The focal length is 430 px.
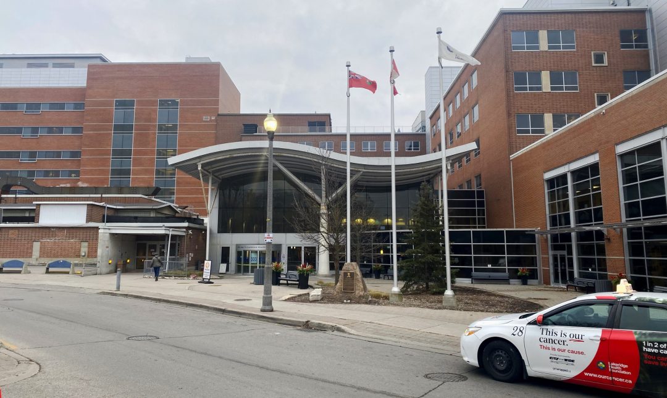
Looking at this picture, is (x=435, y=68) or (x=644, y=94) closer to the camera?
(x=644, y=94)

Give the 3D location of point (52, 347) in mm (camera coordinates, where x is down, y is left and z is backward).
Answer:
(2985, 5629, -8703)

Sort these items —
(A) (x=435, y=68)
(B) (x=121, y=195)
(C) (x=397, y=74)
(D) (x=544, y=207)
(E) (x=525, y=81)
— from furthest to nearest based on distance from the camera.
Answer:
(A) (x=435, y=68), (B) (x=121, y=195), (E) (x=525, y=81), (D) (x=544, y=207), (C) (x=397, y=74)

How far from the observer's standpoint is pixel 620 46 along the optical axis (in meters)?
33.4

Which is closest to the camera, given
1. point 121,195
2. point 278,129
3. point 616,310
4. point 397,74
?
point 616,310

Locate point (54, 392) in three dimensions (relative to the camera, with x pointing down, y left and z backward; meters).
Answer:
(2.65, 3.81, -5.93)

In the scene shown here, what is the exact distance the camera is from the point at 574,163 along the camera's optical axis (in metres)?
24.5

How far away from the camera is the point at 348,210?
18.1 meters

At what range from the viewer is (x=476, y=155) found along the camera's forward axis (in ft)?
133

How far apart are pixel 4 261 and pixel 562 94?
43366 mm

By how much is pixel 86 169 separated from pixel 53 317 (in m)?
52.6

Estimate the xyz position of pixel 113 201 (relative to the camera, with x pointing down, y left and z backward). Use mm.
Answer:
(231, 20611, -40625)

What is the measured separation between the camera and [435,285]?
1989 centimetres

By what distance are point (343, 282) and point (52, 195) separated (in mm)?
33188

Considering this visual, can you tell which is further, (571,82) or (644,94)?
(571,82)

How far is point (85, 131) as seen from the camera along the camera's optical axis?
58625 mm

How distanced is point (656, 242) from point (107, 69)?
63.7 meters

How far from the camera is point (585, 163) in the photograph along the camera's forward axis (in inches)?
922

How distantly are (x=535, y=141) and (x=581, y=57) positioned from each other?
812 cm

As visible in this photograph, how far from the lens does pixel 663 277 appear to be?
1820 cm

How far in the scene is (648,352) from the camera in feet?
18.7

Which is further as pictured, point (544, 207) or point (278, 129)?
point (278, 129)

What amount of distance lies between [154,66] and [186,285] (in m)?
45.0
